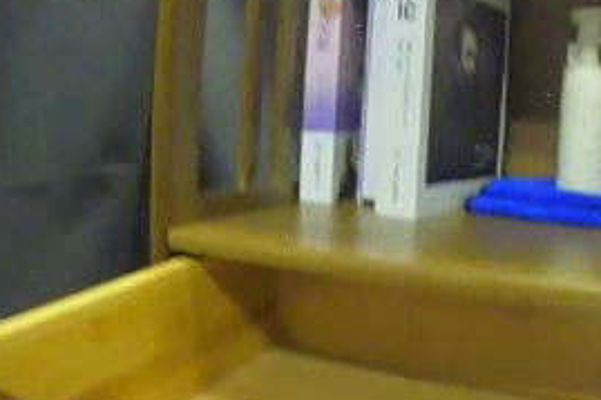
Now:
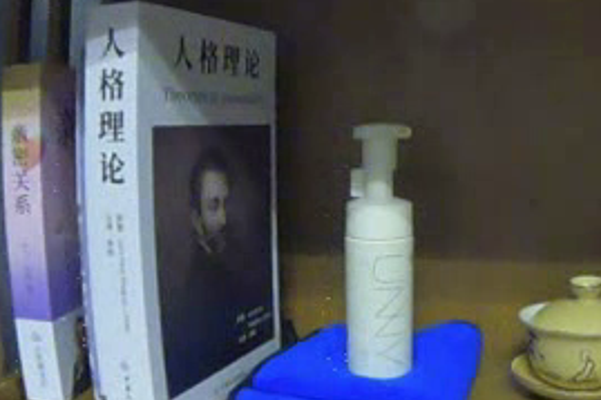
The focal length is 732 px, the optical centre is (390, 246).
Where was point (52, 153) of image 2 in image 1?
[349, 10]
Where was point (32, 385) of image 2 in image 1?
[307, 187]
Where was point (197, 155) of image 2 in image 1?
[460, 17]
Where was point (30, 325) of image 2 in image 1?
[315, 136]
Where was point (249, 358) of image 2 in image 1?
[478, 181]
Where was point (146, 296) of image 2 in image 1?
[421, 105]
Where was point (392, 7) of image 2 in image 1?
out of view
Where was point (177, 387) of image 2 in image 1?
[433, 180]
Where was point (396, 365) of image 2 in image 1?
[596, 186]
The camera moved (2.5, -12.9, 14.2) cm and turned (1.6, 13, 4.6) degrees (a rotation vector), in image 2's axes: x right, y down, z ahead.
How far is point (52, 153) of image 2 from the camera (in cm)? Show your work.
Match in image 1: (349, 10)
Lens distortion: too large to triangulate
Depth by eye ≈ 39.9 cm
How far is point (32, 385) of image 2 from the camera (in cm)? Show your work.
Match in image 1: (307, 187)
Lens distortion: too large to triangulate
Depth by eye ≈ 41.9 cm
